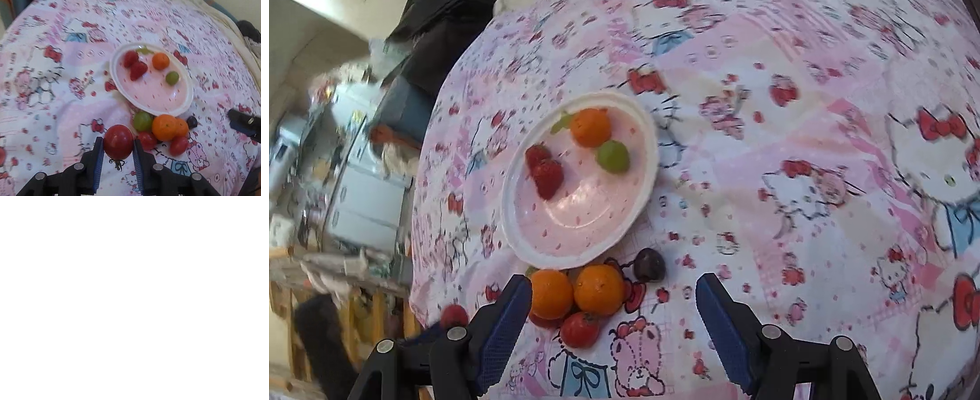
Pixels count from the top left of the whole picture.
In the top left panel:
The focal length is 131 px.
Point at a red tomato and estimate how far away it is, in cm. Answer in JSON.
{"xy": [118, 141], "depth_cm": 11.0}
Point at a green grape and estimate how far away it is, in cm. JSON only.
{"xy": [142, 121], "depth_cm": 20.6}
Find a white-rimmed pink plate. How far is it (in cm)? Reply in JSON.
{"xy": [187, 83], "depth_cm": 27.9}
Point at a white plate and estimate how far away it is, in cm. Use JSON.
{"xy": [187, 98], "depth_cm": 25.9}
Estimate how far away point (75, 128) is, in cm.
18.4
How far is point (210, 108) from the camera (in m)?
0.262
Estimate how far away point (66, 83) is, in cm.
22.9
